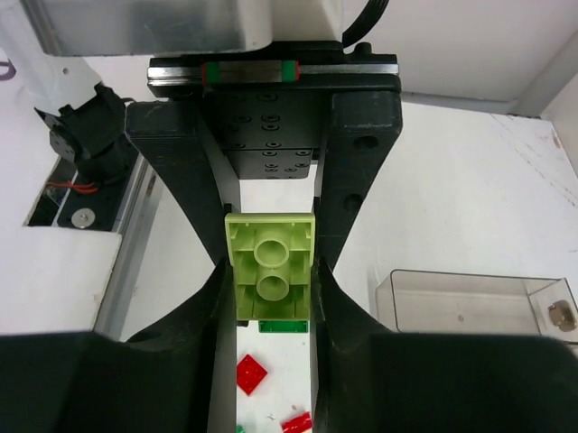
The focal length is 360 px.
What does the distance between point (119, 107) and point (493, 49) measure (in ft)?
2.222

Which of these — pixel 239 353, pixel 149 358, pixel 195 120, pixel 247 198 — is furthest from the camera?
pixel 247 198

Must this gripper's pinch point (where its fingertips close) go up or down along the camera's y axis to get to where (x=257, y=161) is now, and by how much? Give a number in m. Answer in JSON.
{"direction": "up", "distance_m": 0.046}

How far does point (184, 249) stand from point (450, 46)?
0.615m

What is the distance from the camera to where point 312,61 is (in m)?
0.109

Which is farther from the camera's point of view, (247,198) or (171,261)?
(247,198)

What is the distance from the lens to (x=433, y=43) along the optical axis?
2.210 feet

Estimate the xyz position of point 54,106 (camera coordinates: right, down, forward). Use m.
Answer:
(-0.250, -0.119, 0.373)

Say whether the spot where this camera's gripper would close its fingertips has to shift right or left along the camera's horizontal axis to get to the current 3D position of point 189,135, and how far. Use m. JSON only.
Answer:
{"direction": "left", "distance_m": 0.026}

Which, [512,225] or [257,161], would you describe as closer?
[257,161]

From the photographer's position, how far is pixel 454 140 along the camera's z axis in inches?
25.12

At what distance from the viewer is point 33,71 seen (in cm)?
35.0

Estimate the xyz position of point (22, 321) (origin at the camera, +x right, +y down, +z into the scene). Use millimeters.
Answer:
(-308, 118, 404)

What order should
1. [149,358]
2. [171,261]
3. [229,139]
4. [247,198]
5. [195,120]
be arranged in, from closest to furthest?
[149,358]
[195,120]
[229,139]
[171,261]
[247,198]

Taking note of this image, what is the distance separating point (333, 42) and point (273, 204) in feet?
1.383

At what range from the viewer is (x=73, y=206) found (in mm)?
488

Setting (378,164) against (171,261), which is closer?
(378,164)

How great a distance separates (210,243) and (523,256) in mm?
533

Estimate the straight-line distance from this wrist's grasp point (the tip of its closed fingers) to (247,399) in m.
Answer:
0.305

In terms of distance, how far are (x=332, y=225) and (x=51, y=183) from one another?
51.1cm

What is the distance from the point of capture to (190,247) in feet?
1.564

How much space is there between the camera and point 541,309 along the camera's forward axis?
47.0 centimetres

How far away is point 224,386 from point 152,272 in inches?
15.49

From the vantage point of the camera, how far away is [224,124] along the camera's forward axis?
0.425 feet

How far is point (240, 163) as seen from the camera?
0.168 meters

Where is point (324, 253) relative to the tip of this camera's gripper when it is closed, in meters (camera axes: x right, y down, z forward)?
(0.020, -0.004, 0.010)

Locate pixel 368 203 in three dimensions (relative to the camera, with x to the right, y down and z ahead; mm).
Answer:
(119, -24, 546)
